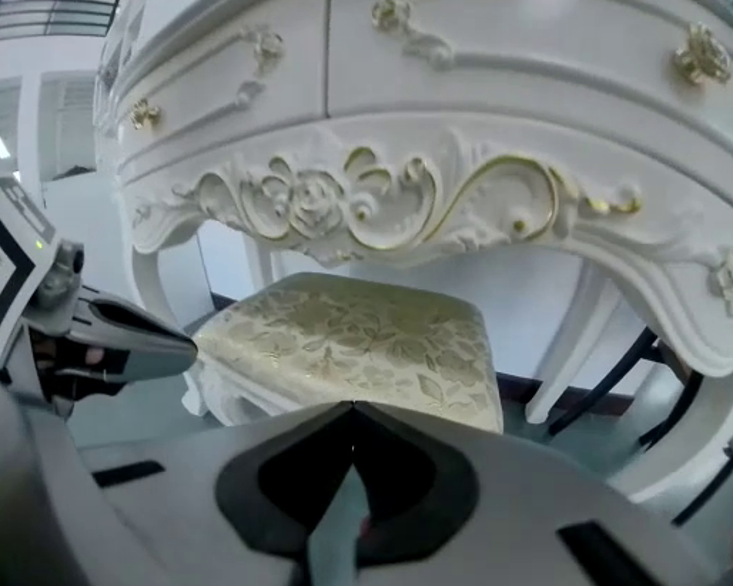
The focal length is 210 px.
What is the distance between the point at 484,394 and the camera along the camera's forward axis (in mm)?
159

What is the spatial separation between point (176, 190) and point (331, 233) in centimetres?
17.3

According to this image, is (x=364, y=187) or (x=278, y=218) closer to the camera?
(x=364, y=187)

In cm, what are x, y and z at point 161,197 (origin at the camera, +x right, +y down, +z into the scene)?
(-21.3, -10.1, 15.9)

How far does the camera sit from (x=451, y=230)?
101 millimetres

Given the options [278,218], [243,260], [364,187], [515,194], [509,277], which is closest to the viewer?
[515,194]

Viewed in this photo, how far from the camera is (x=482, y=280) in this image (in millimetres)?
510

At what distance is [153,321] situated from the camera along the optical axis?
13.2 cm

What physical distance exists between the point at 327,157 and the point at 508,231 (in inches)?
3.98

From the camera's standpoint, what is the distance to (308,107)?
0.103 m

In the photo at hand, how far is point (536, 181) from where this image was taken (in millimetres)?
75

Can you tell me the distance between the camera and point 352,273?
635 millimetres

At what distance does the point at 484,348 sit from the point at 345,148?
0.235 m

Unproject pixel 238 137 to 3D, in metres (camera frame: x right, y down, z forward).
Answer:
(-0.092, -0.115, 0.122)

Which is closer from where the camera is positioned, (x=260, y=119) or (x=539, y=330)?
(x=260, y=119)

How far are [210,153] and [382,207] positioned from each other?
0.154 metres

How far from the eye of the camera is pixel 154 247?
201 millimetres

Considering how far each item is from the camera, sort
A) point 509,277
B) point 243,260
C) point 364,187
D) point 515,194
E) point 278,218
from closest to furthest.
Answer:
point 515,194 → point 364,187 → point 278,218 → point 509,277 → point 243,260

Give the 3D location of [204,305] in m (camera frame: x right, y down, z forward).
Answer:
(-0.825, 0.068, 0.933)

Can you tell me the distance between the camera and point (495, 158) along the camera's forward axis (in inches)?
3.11

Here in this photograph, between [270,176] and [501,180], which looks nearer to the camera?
[501,180]

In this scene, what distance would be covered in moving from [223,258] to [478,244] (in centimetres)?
97.0

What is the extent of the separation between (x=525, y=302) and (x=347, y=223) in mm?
565
